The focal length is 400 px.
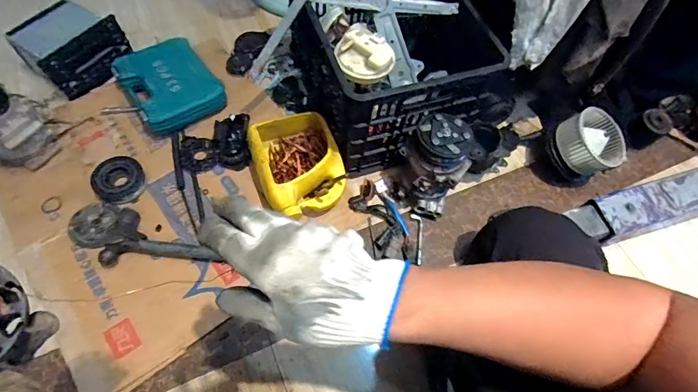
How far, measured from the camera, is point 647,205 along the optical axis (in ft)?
2.805

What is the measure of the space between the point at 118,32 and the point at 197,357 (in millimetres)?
855

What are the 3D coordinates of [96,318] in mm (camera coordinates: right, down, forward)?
(-477, 232, 749)

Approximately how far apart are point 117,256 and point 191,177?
22.4 cm

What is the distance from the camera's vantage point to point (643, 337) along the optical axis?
0.271 meters

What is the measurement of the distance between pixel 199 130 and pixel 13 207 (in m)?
0.410

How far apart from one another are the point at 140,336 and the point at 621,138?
113.3 centimetres

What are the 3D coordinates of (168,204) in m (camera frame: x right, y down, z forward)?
(-0.399, 0.020, 0.877)

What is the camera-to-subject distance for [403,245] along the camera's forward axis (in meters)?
0.869

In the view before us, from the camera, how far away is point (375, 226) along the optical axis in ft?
2.973

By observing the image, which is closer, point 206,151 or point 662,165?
point 206,151

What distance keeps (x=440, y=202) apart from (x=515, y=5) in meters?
0.421

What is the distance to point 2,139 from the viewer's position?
84.0cm

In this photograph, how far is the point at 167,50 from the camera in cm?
101.1

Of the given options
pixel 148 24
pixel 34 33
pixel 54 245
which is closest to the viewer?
pixel 54 245

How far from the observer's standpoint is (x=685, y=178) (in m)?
0.883

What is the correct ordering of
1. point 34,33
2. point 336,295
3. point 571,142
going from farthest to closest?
point 34,33
point 571,142
point 336,295

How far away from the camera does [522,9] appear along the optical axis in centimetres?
76.2

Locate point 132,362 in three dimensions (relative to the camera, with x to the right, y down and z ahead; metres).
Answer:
(-0.393, 0.301, 0.717)

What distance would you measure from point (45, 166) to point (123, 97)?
0.249 metres

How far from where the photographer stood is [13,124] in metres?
0.849

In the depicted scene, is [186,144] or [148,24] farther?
[148,24]

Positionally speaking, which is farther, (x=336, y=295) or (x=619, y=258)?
(x=619, y=258)
